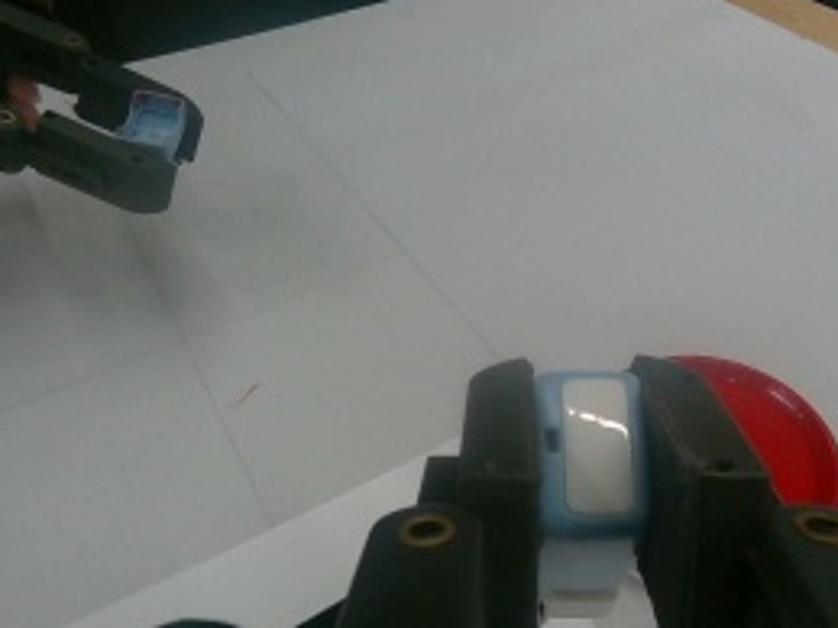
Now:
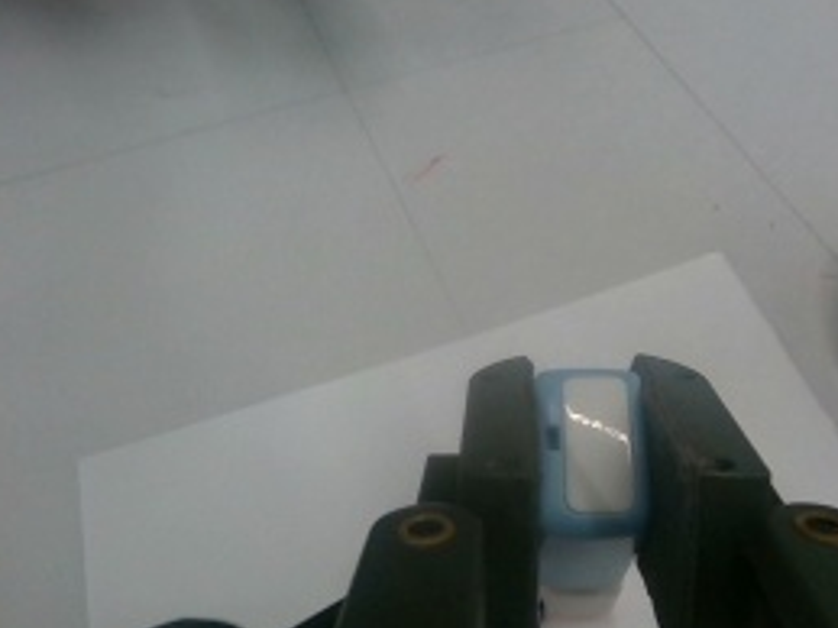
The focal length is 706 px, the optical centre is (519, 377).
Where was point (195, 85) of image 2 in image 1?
[61, 349]
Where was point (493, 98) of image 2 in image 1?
[300, 330]
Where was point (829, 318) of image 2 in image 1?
hidden
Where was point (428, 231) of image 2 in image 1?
[245, 447]
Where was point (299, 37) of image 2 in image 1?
[147, 297]
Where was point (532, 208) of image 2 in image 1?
[327, 417]
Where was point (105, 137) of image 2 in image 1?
out of view
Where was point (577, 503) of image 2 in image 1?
moved
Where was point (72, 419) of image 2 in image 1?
out of view
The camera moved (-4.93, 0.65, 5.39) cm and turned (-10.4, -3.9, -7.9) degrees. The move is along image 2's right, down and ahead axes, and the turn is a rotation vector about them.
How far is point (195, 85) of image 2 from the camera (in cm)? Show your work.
Match in image 1: (61, 349)
Lens distortion: small
With the camera's turn undone = (61, 349) rotated by (10.4, 3.9, 7.9) degrees = (130, 163)
Shift in y = 163 - 85 = 78 px
Pixels from centre = 163 - 377 = -214 px
Depth = (focal length * move down - pixels from centre * move ahead) / shift = (706 * 0.65 - (-214) * 5.39) / 78 = (458.9 - (-1153.46)) / 78 = 1612.36 / 78 = 20.7 cm
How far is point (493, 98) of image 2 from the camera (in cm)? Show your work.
Match in image 1: (300, 330)
Lens distortion: small
With the camera's turn undone = (300, 330) rotated by (10.4, 3.9, 7.9) degrees = (363, 173)
Shift in x = 363 - 493 = -130 px
Pixels from centre = 363 - 519 = -156 px
Depth = (focal length * move right - pixels from centre * move ahead) / shift = (706 * (-4.93) - (-156) * 5.39) / (-130) = (-3480.58 - (-840.84)) / (-130) = -2639.74 / (-130) = 20.3 cm
